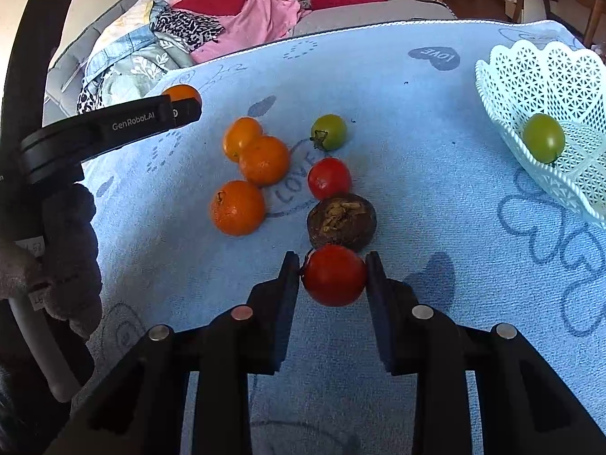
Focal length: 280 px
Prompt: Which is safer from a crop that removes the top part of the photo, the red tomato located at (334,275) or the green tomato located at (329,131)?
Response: The red tomato.

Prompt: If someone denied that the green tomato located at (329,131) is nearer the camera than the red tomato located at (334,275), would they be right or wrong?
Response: Right.

